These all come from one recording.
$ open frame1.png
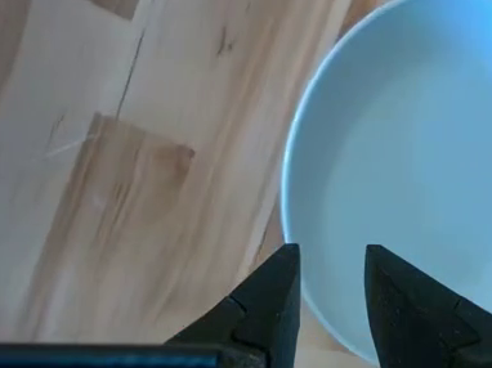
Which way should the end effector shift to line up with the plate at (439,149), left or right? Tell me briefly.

My answer: right.

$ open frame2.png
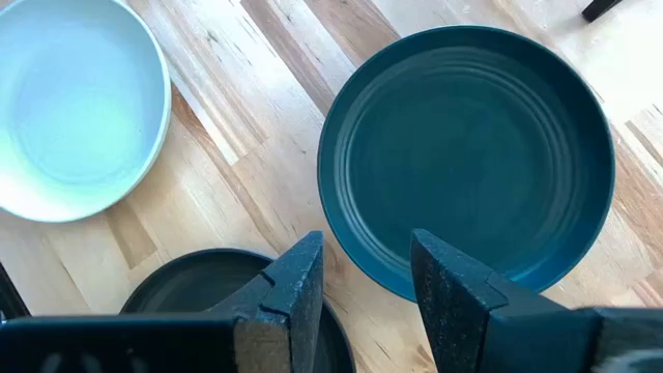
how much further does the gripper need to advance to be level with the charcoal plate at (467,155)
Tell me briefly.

Around 14.7 centimetres forward.

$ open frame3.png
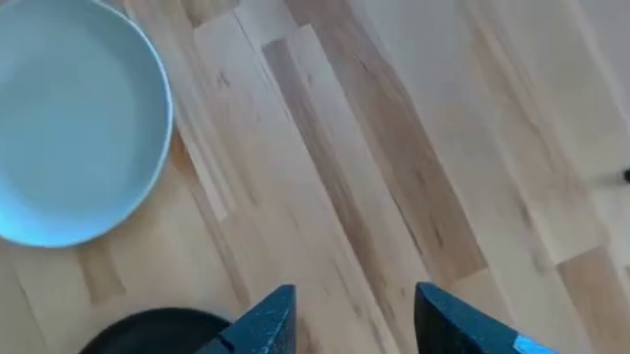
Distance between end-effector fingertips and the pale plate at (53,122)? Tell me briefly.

Something like 34.5 centimetres.

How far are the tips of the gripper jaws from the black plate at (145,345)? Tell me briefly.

26.7 centimetres.

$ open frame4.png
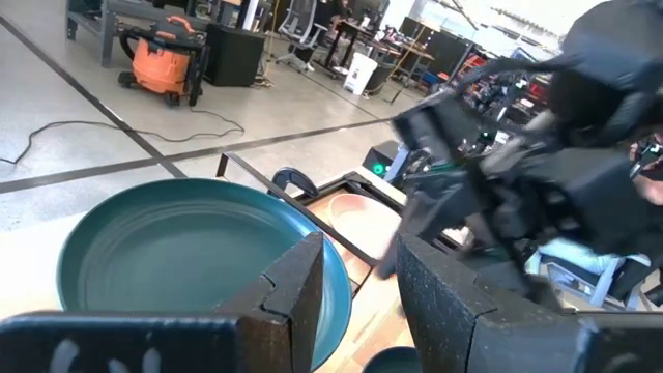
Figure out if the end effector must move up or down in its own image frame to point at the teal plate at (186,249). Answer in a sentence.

The answer is down.

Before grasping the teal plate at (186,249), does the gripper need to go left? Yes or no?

Yes.

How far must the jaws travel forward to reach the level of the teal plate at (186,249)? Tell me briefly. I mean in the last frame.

13.9 centimetres forward.

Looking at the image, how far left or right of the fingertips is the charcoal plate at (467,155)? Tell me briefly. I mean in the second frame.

Estimate: 8.6 centimetres right.

